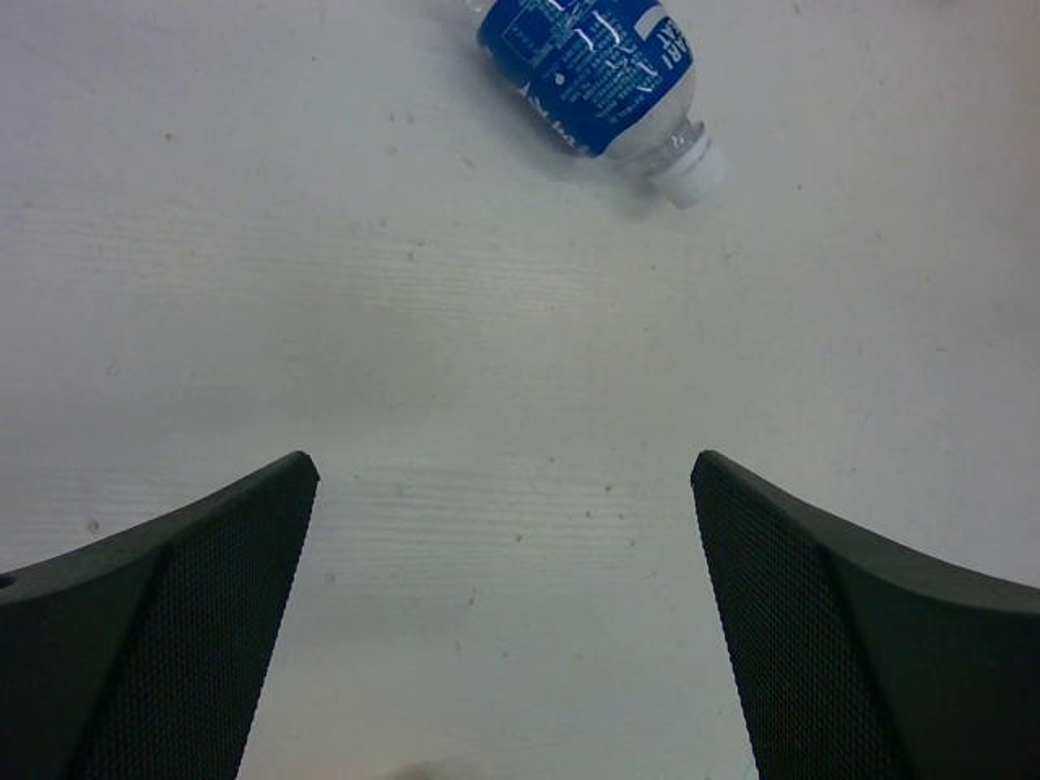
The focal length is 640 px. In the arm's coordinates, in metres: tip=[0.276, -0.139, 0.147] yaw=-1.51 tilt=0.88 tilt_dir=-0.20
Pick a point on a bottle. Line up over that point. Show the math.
Bottle: pixel (602, 65)
Going straight down, the gripper lands at: (411, 450)
Gap right in the picture ~ 0.060 m
Gap up in the picture ~ 0.148 m
Picture right, in the arm's axes = (cos(yaw), sin(yaw)) = (cos(-1.51), sin(-1.51)) = (0.061, -0.998)
Picture up, in the arm's axes = (-sin(yaw), cos(yaw)) = (0.998, 0.061)
Move = gap right * picture right + gap up * picture up = 0.060 * (0.061, -0.998) + 0.148 * (0.998, 0.061) = (0.151, -0.051) m
Goal = tip + move = (0.276, -0.139) + (0.151, -0.051) = (0.427, -0.190) m
Length of the move = sqrt(0.151**2 + (-0.051)**2) = 0.159 m
Lined up to begin with (within 0.02 m)? 0.159 >= 0.02, so no
